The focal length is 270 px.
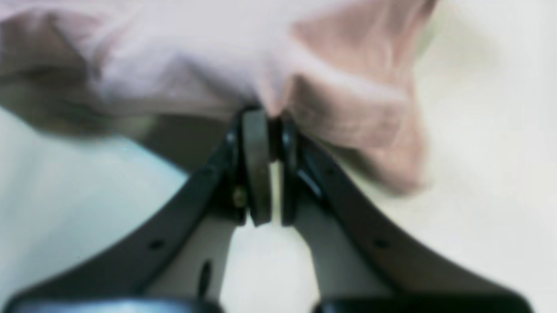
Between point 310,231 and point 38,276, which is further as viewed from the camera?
point 38,276

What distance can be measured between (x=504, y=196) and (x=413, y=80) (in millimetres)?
89

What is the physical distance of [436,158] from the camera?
17.1cm

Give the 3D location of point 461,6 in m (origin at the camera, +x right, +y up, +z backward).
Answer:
(0.131, 0.108, -0.195)

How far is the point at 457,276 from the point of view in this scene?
0.051 meters

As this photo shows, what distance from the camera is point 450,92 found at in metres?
0.180

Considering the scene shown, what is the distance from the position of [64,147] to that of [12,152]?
1.30 inches

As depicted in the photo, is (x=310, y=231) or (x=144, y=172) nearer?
(x=310, y=231)

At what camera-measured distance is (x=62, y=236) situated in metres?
0.155

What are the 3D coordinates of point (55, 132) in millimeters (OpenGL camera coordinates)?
(-142, 15, -168)

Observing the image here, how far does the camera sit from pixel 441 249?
0.519ft

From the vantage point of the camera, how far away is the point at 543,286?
156 mm

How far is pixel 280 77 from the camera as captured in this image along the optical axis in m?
0.110

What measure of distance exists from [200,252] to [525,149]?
0.205 m

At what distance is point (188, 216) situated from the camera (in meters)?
0.066

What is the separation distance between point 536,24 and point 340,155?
6.92 inches

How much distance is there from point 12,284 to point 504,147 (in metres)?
0.302

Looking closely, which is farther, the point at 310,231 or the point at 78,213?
the point at 78,213

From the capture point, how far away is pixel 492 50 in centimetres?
18.7

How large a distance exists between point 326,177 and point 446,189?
12.2 centimetres

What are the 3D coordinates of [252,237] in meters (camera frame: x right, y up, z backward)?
(-0.015, -0.047, -0.158)
